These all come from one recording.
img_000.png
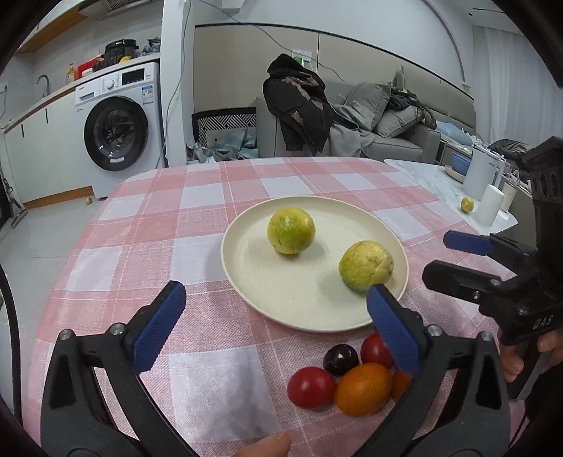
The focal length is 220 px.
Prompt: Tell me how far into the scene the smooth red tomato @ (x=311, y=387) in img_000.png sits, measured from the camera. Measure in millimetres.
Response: 101

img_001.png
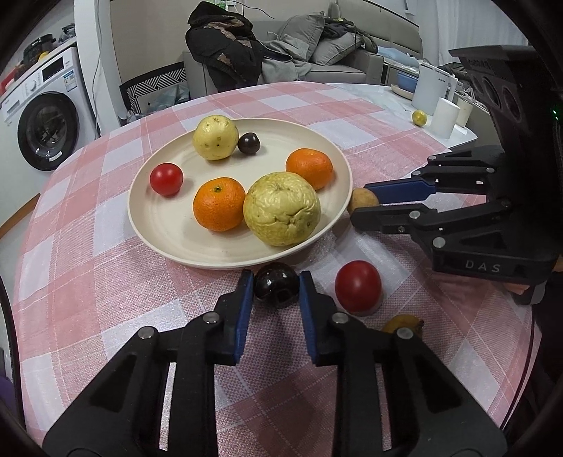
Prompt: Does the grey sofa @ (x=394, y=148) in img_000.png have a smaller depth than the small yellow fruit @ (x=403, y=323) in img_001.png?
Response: no

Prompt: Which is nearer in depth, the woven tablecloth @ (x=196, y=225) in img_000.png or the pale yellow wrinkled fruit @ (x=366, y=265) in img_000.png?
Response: pale yellow wrinkled fruit

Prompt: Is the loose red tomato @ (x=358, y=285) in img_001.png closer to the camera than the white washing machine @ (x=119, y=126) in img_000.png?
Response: yes

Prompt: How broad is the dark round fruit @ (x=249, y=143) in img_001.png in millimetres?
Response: 24

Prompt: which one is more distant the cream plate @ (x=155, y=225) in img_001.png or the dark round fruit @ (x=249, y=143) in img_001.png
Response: dark round fruit

